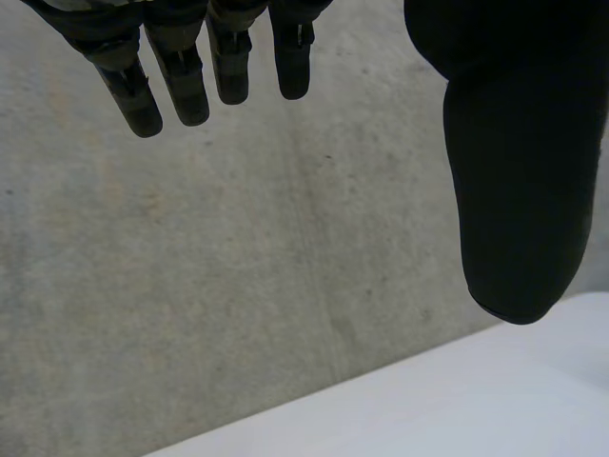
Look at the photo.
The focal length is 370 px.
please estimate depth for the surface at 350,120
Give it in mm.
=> 716 mm
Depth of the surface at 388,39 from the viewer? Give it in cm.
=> 73.5 cm
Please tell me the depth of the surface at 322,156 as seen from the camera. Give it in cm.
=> 70.2 cm
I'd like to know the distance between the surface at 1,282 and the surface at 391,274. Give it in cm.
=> 66.0 cm
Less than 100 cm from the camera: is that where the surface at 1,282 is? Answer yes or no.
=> yes
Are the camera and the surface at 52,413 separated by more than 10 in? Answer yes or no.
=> yes
